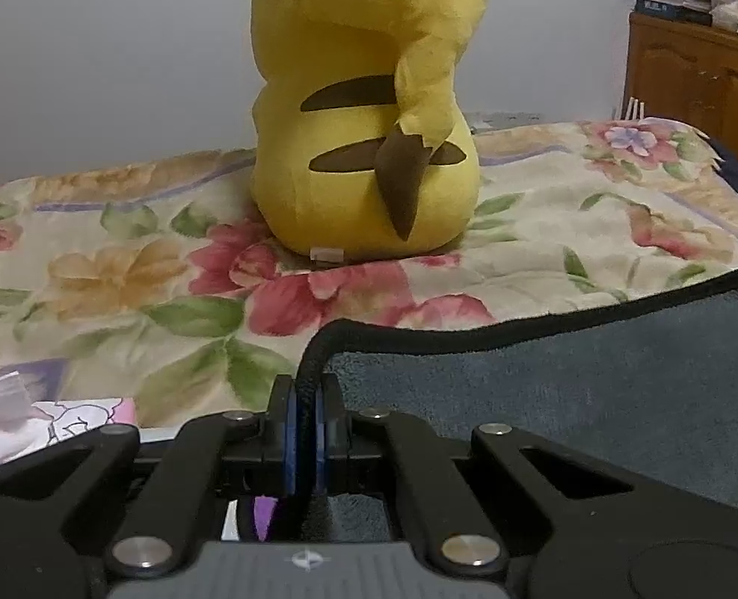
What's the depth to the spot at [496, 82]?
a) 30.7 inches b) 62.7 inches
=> b)
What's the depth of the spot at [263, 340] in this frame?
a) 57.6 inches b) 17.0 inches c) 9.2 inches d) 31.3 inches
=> b)
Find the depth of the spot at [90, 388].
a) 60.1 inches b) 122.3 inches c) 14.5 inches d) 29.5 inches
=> c)
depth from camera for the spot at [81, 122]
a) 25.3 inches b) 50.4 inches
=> b)
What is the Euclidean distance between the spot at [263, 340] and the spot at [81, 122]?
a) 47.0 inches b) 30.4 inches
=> a)
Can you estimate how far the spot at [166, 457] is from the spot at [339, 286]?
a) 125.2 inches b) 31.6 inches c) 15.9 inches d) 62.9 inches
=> c)
